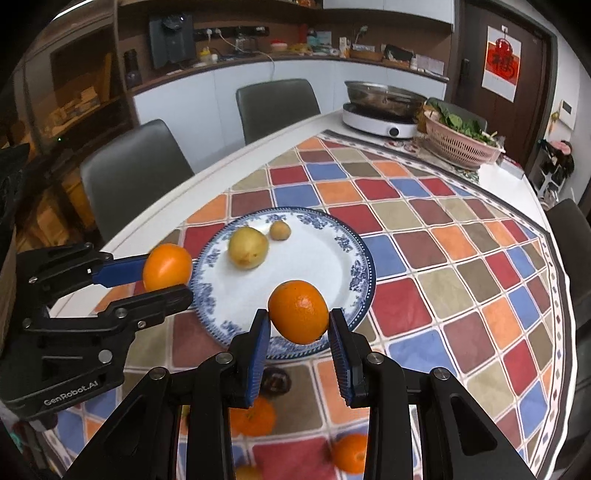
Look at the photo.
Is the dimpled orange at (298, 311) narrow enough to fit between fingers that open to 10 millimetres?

no

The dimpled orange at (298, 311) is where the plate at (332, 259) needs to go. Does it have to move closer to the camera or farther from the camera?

closer

